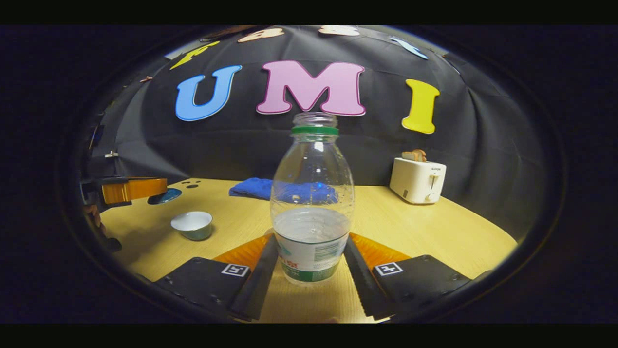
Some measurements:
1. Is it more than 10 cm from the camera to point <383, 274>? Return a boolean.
False
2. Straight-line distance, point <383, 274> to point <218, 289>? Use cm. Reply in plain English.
Roughly 8.7 cm in a straight line.
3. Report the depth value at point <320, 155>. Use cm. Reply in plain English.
10.5 cm or so.
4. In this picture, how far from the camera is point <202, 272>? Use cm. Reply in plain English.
Looks like 5.8 cm.
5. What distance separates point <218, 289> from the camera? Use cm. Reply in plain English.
Around 4.7 cm.
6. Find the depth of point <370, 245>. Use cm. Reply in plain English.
Close to 11.0 cm.
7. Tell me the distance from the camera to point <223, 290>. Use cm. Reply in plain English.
It's roughly 4.7 cm from the lens.
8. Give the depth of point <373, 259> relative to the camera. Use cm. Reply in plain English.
Approximately 8.9 cm.
